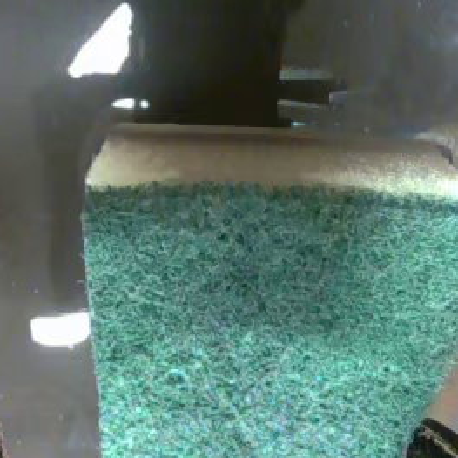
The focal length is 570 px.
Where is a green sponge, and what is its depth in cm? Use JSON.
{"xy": [286, 246], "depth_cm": 7.5}
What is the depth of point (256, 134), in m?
0.094
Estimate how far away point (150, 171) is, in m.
0.077
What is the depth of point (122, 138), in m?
0.090
